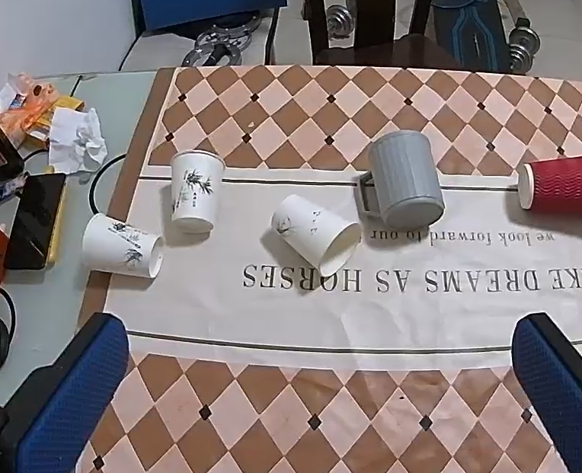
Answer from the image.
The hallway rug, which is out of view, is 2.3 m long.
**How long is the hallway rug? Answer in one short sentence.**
The hallway rug is 2.3 m long.

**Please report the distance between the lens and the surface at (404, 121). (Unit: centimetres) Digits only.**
65.2

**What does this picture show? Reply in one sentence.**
Several cups and a grey mug lie or stand on a table with a brown and pink diamond-patterned cloth, with a phone and some crumpled paper off to the left.

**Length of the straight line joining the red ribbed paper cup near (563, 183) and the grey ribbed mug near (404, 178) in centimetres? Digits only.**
20.9

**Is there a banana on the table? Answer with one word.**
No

